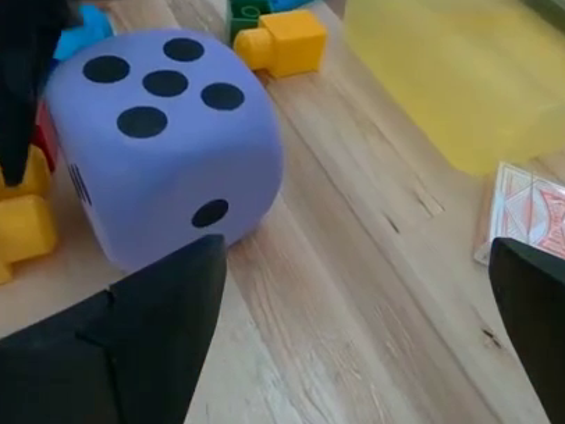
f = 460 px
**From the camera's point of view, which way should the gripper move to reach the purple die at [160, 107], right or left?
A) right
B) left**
B)

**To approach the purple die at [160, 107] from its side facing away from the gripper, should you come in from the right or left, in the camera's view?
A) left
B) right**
A)

